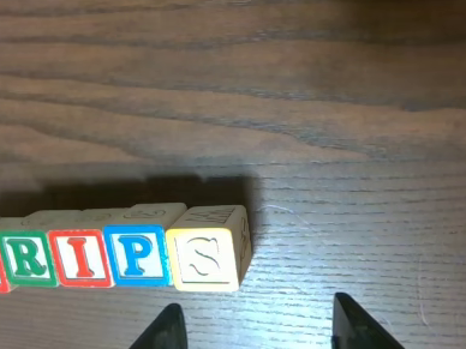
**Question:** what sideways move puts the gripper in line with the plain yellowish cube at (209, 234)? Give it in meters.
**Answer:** left: 0.016 m

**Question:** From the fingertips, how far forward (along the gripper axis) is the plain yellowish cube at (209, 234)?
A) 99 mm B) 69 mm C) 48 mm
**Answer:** B

